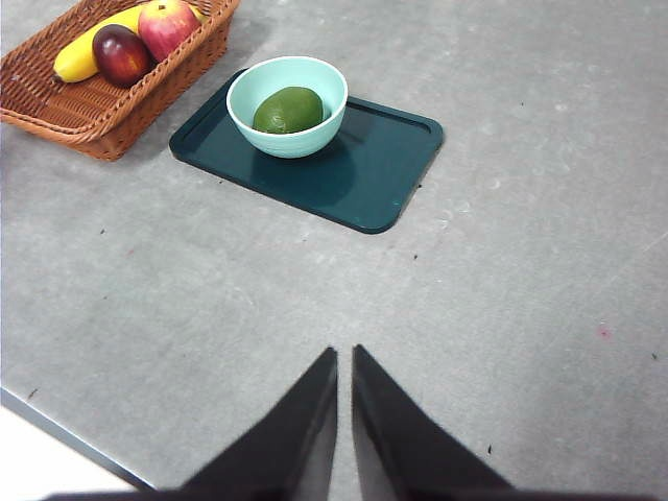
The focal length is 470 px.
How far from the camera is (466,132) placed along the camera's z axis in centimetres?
50.9

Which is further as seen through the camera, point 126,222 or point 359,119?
point 359,119

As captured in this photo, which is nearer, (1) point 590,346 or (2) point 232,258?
(1) point 590,346

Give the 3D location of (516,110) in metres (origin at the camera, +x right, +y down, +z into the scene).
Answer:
(0.192, -0.154, 0.523)

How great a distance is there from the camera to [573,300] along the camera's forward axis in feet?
1.281

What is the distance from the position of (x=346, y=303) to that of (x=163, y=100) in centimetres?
32.6

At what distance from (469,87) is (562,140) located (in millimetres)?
124

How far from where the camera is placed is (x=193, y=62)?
0.552 m

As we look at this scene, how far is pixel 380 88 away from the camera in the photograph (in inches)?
22.00

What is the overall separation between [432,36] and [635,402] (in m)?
0.481

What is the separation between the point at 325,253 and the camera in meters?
0.430

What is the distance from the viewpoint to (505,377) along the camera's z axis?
357mm

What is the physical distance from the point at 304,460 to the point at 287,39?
0.635m

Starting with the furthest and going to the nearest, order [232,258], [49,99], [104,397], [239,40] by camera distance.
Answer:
[239,40], [49,99], [232,258], [104,397]

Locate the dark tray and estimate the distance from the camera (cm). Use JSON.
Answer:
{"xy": [365, 168], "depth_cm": 48.2}

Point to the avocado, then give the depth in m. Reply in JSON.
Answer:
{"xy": [289, 110], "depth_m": 0.454}

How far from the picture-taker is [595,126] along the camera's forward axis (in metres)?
0.503

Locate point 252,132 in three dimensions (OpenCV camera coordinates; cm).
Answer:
(-8.4, -10.9, 43.7)

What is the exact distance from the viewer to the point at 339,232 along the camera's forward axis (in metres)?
0.443
